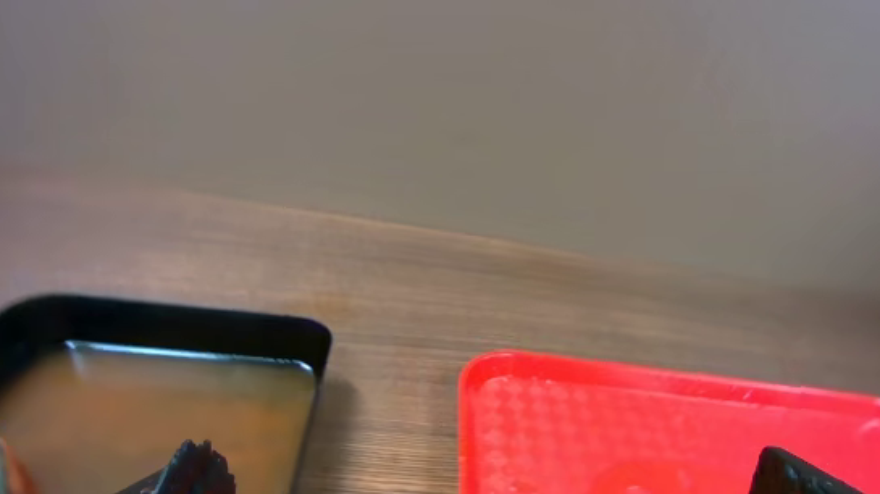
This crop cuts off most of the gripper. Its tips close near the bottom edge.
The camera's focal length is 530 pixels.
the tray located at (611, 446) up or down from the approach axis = down
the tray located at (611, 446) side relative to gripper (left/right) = right
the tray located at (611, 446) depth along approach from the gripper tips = 0.201 m
